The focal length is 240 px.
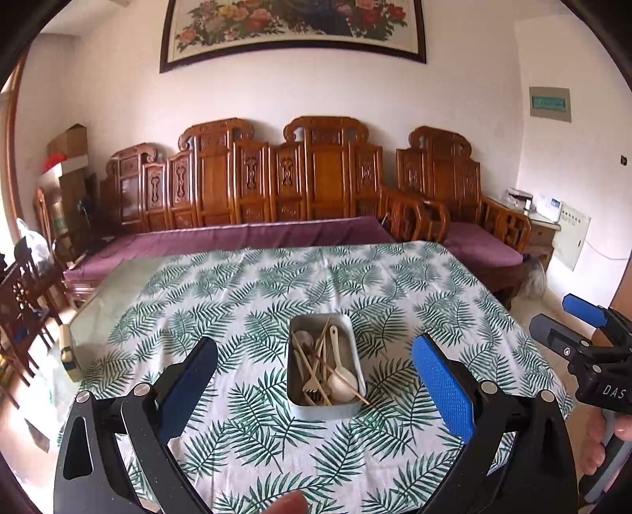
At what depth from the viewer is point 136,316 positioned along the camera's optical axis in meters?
0.525

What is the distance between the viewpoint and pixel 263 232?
129.2 centimetres

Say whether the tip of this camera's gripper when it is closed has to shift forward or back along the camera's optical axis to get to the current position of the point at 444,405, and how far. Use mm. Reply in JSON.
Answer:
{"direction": "back", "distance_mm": 53}

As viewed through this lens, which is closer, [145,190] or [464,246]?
[464,246]

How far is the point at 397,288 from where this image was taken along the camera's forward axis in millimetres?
653

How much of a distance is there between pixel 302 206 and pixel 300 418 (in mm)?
1266

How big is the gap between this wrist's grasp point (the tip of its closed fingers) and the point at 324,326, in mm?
381

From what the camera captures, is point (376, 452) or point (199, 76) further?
point (199, 76)

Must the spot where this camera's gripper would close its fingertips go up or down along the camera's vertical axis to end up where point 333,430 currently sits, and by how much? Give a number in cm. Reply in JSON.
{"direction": "down", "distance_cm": 21.9}

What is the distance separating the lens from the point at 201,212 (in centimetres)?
140.5

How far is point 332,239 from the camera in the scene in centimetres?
120.0

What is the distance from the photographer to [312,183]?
140.2 cm

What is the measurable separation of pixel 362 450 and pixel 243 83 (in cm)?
175.1

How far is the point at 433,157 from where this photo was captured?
4.494ft

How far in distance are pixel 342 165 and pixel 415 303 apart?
1067 millimetres

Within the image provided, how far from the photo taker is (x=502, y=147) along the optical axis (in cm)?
135.6

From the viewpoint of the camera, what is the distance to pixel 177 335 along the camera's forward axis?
48.6 centimetres

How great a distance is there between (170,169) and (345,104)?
120.0 cm

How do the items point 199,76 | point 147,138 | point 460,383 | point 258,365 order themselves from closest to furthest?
point 460,383 < point 258,365 < point 199,76 < point 147,138

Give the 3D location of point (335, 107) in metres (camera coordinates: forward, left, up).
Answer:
(1.267, -0.121, 1.001)

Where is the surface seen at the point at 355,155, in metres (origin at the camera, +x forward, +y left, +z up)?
(1.361, -0.243, 0.691)

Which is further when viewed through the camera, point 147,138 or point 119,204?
point 119,204

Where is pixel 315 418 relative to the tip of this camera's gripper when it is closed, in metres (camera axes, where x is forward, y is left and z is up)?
(0.203, 0.001, -0.201)

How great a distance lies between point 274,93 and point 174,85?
0.716 metres

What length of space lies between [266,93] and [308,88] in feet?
0.846

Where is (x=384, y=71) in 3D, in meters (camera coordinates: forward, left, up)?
(1.144, -0.447, 1.279)

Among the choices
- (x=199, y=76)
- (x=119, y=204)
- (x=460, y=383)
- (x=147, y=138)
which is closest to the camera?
(x=460, y=383)
